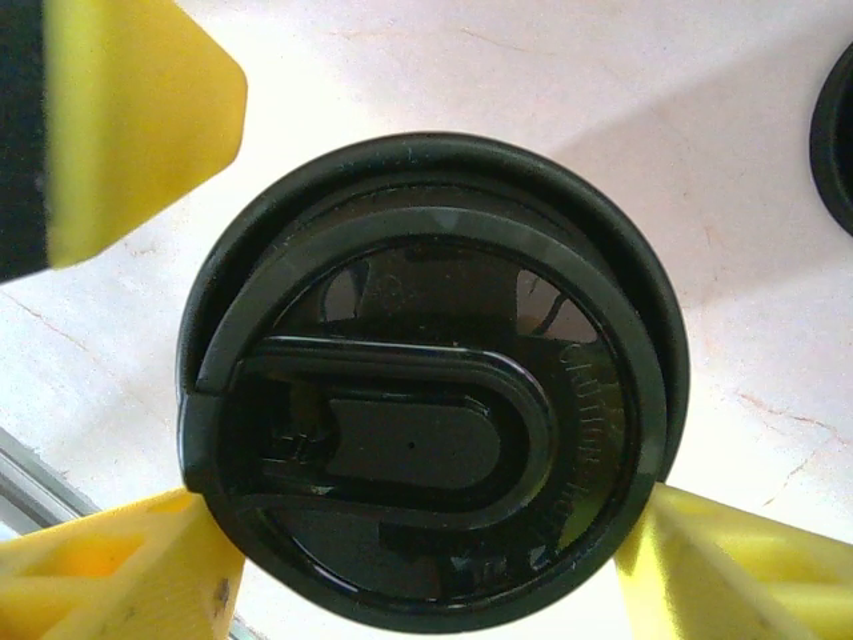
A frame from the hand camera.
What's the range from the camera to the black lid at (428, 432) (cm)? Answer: Around 7.8 cm.
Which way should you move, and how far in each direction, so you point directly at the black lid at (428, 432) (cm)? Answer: 0.1 cm left, then 2.2 cm up.
